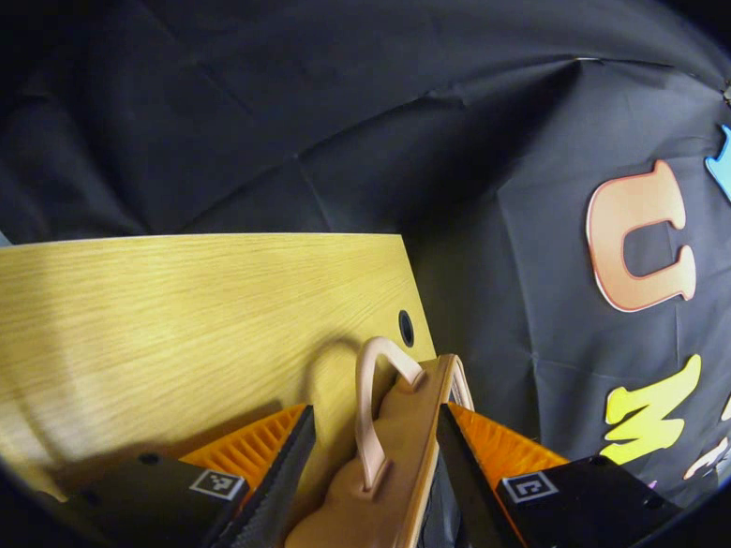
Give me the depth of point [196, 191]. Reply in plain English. From the lens, point [196, 191] is about 419 millimetres away.
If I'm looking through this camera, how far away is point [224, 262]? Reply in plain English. Point [224, 262] lies at roughly 126 millimetres from the camera.
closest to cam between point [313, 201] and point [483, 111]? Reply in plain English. Of point [313, 201] and point [483, 111], the camera is closer to point [483, 111].
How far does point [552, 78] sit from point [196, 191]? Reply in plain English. Between point [196, 191] and point [552, 78], the distance is 632 millimetres.
